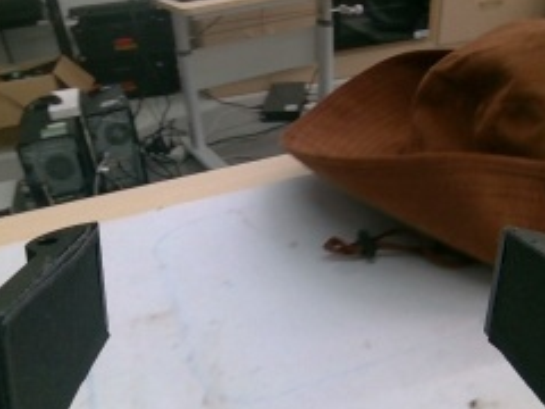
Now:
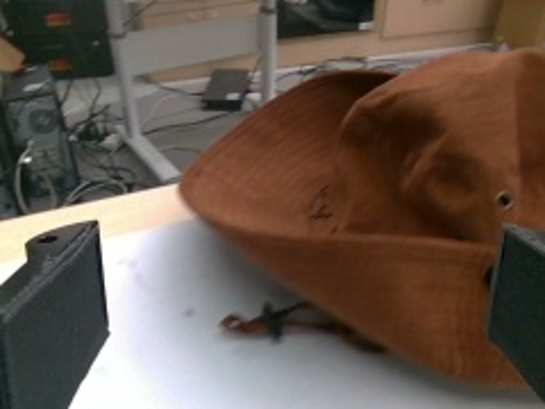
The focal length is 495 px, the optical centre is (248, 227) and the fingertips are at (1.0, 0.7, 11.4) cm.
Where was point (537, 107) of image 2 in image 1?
out of view
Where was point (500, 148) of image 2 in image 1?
out of view
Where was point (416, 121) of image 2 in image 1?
[486, 74]
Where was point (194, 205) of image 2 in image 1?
[296, 155]
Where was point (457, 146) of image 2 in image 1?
[523, 88]
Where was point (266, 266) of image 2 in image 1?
[365, 191]
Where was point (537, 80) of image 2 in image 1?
out of view
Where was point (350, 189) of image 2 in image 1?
[427, 142]
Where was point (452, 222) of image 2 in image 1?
[521, 148]
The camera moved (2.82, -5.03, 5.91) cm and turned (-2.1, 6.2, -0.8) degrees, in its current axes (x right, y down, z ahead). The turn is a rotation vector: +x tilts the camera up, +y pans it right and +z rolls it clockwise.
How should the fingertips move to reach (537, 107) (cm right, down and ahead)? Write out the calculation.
Same point in image 1: out of view, so can't triangulate
Estimated depth ≈ 26.7 cm
Right of the camera = (x - centre x) · depth / focal length = (537 - 248) · 26.7 / 495 = 15.6 cm
Down from the camera = (y - centre y) · depth / focal length = (107 - 227) · 26.7 / 495 = -6.5 cm
From the fingertips = (right, down, depth) - fingertips = (15.6, -6.5, 26.7) - (1.0, 0.7, 11.4) = (14.6, -7.2, 15.3) cm
Would closing now pinch that exact spot? no
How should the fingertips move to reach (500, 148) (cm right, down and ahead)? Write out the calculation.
Same point in image 1: out of view, so can't triangulate
Estimated depth ≈ 23.2 cm
Right of the camera = (x - centre x) · depth / focal length = (500 - 248) · 23.2 / 495 = 11.8 cm
Down from the camera = (y - centre y) · depth / focal length = (148 - 227) · 23.2 / 495 = -3.7 cm
From the fingertips = (right, down, depth) - fingertips = (11.8, -3.7, 23.2) - (1.0, 0.7, 11.4) = (10.8, -4.4, 11.8) cm
Would closing now pinch that exact spot? no
